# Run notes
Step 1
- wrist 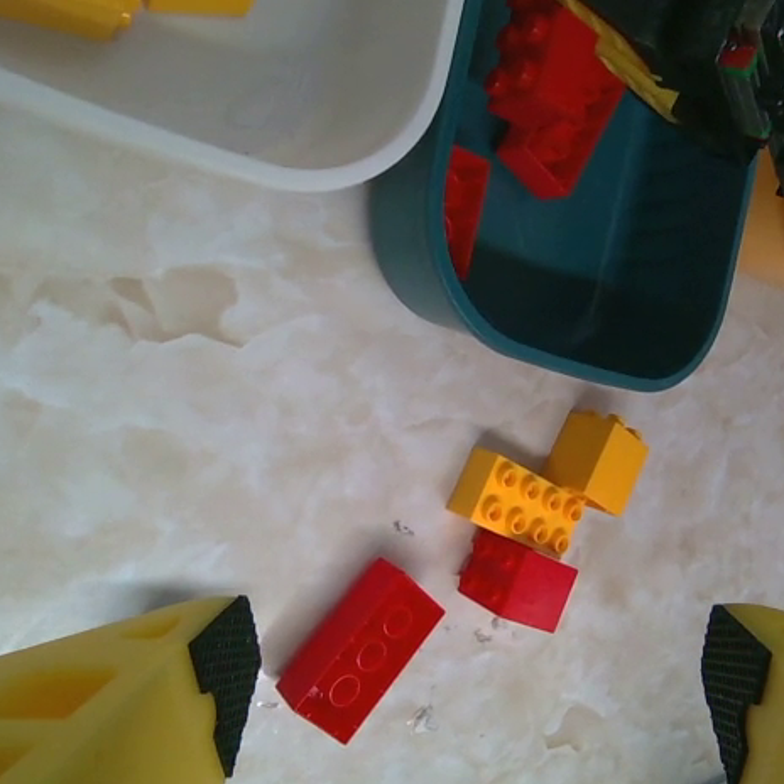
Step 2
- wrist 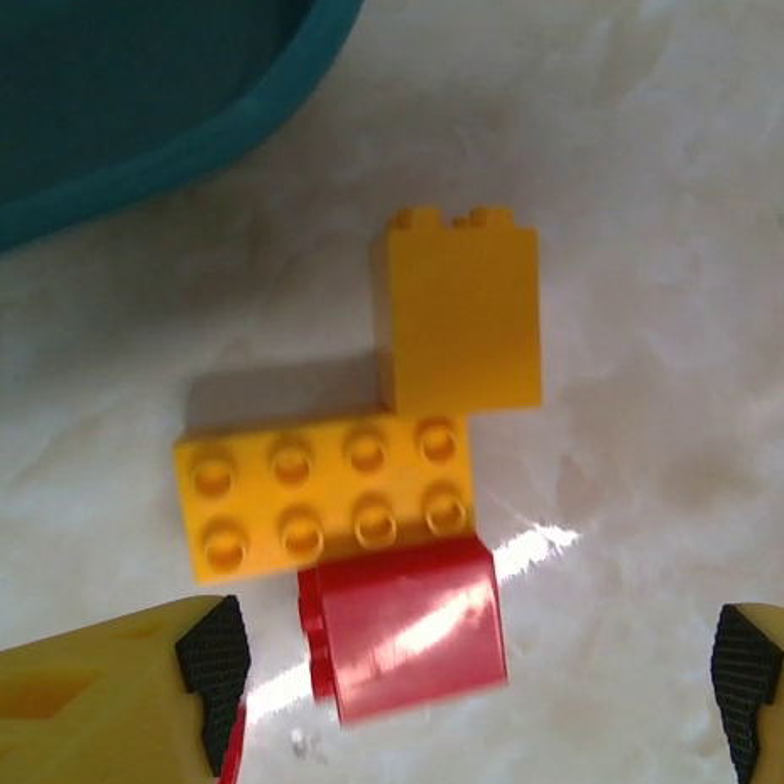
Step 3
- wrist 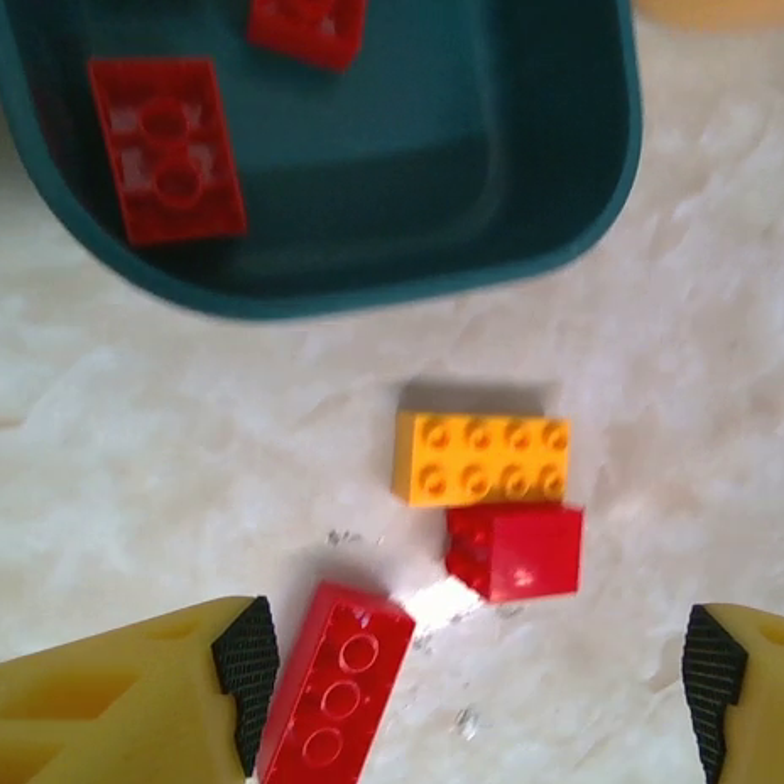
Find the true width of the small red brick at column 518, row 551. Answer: 0.034 m
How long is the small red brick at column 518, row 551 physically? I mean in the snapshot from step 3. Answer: 0.050 m
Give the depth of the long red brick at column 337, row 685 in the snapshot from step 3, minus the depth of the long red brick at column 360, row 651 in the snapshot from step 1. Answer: -0.042 m
